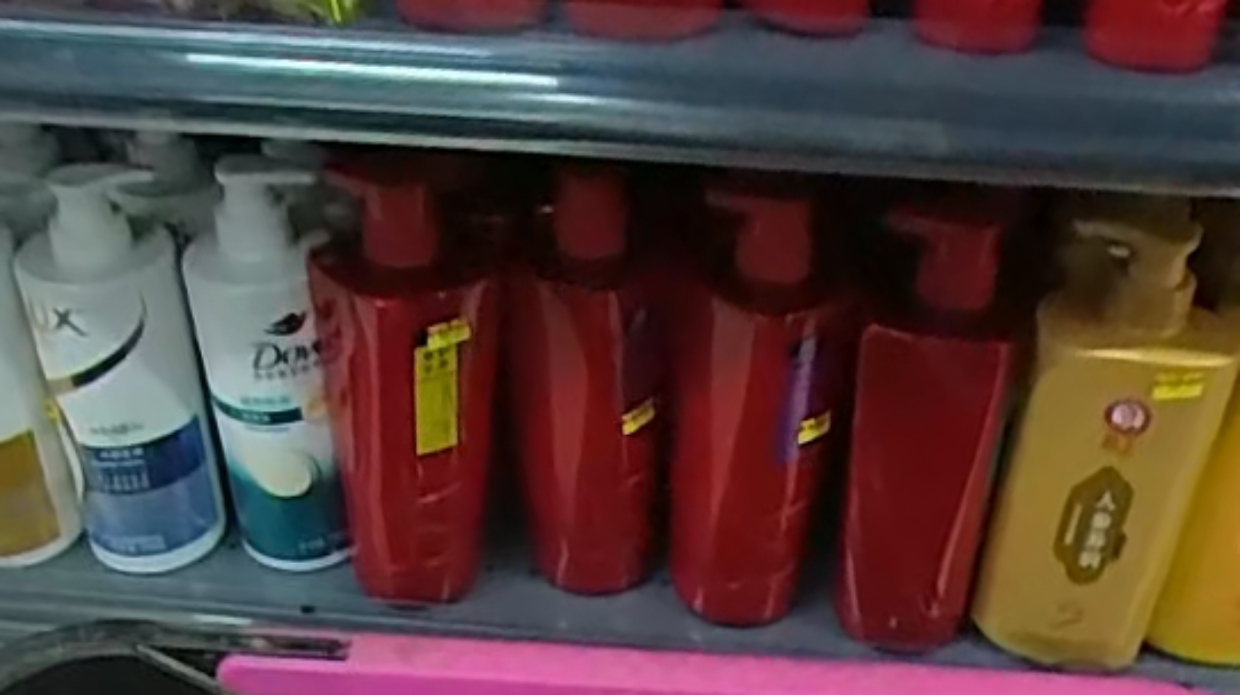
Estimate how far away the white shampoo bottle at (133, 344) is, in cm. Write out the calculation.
Opposite edges: (70, 164), (172, 570)
Actual span ≈ 21.5 cm
Span in pixels = sqrt((172 - 70)^2 + (570 - 164)^2) = 419 px
Focal length ≈ 1290 px
Distance = focal length * actual span / span in pixels = 1290 * 21.5 / 419 = 66.2 cm
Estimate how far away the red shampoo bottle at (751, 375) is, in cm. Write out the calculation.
Opposite edges: (765, 187), (759, 625)
Actual span ≈ 21.4 cm
Span in pixels = sqrt((765 - 759)^2 + (625 - 187)^2) = 438 px
Distance = focal length * actual span / span in pixels = 1290 * 21.4 / 438 = 63.0 cm
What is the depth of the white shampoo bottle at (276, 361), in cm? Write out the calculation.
Opposite edges: (244, 153), (278, 569)
Actual span ≈ 21.2 cm
Span in pixels = sqrt((278 - 244)^2 + (569 - 153)^2) = 417 px
Distance = focal length * actual span / span in pixels = 1290 * 21.2 / 417 = 65.6 cm
